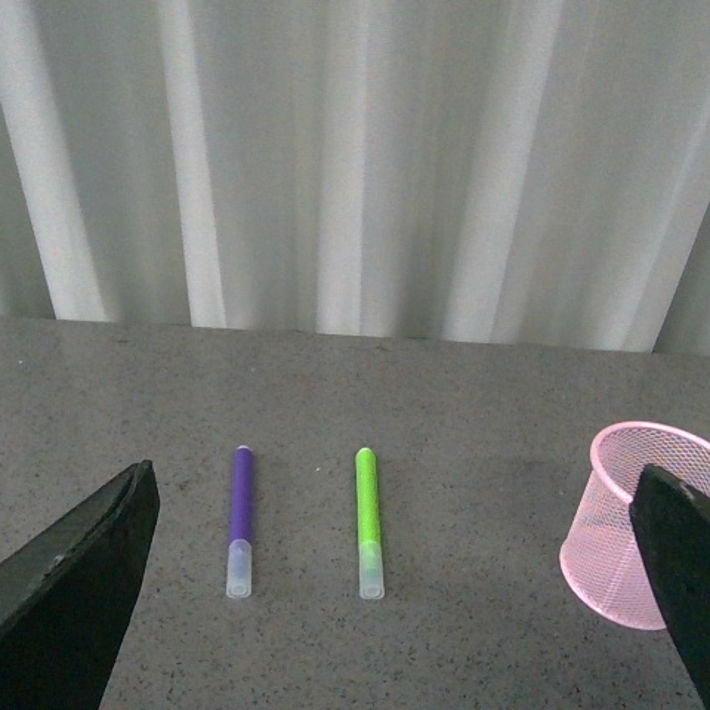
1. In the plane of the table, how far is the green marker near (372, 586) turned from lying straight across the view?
88 degrees
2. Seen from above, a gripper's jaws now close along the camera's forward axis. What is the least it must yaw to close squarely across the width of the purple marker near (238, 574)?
82 degrees
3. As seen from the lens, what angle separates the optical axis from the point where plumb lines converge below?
59 degrees
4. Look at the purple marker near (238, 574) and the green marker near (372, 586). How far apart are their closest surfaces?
2.7 in
